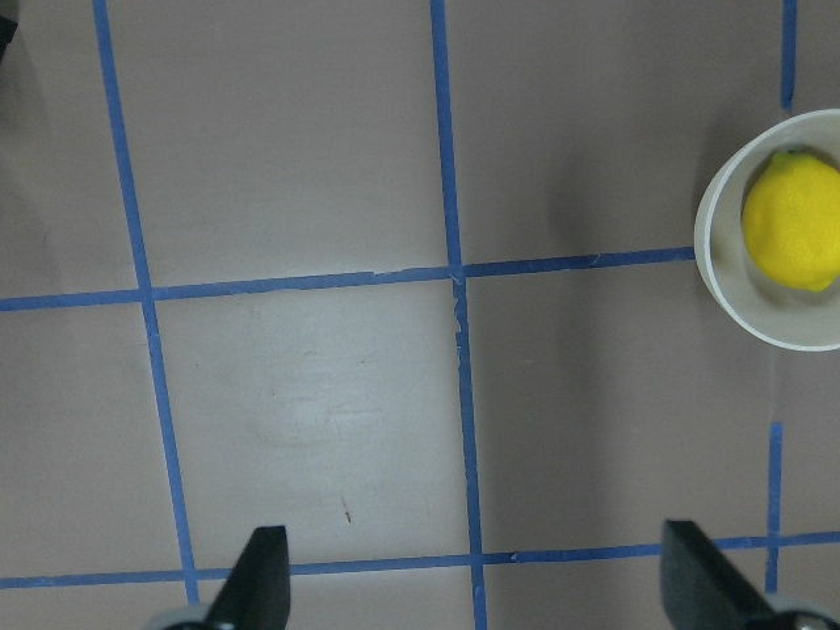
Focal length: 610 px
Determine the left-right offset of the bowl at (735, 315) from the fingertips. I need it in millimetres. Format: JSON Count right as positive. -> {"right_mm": 186}
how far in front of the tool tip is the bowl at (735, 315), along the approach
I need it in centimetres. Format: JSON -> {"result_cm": 23.6}
